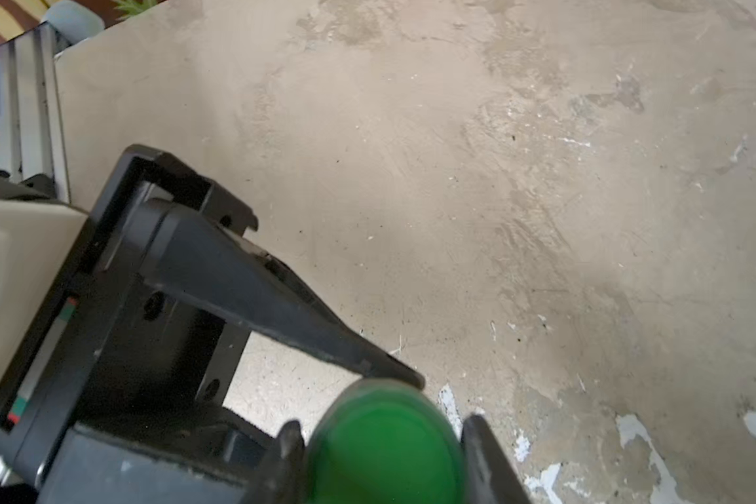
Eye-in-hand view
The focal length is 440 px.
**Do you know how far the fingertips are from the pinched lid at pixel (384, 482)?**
approx 1.1 cm

